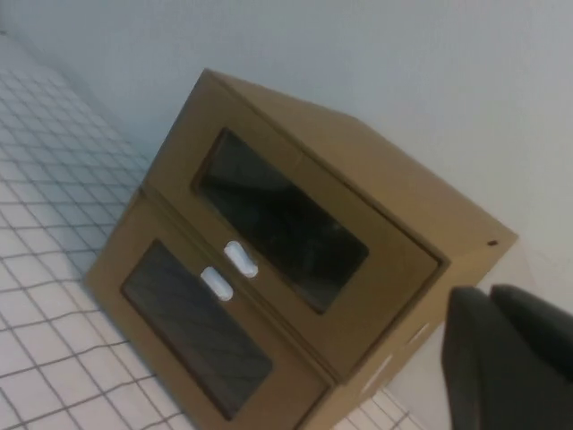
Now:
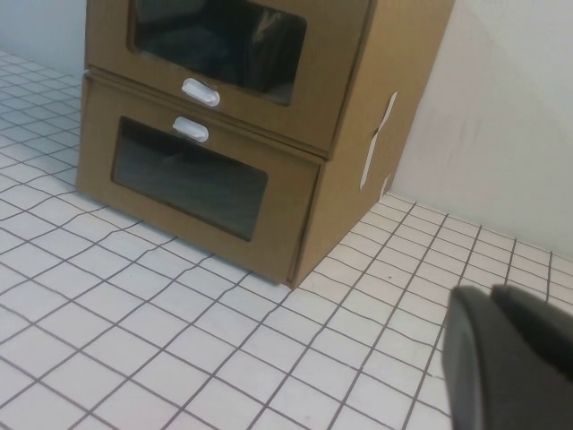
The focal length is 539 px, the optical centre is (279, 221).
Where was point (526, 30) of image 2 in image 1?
[570, 302]
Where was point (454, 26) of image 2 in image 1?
[501, 266]
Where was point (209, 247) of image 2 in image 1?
[184, 404]
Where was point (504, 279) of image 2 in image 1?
out of view
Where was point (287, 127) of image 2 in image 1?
[311, 332]
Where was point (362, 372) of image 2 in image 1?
out of view
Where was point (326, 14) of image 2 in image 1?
[390, 254]
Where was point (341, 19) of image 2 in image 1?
[403, 265]
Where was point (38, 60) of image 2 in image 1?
[105, 115]
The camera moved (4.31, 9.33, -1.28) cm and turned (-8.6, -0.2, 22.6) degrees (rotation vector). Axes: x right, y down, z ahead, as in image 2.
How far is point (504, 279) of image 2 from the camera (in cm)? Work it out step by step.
In image 1: out of view, so can't triangulate
Depth ≈ 66.0 cm
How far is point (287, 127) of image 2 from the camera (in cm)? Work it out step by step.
In image 1: (311, 332)
Lens distortion: small
Without the rotation = (311, 332) rotated by (8.6, 0.2, -22.6) degrees = (336, 231)
Parallax in y = 231 - 127 = 104 px
Pixels from centre = 231 - 221 = 10 px
Depth = (focal length * move down - pixels from centre * move ahead) / parallax = (539 * 9.33 - 10 * (-1.28)) / 104 = (5028.87 - (-12.8)) / 104 = 5041.67 / 104 = 48.5 cm
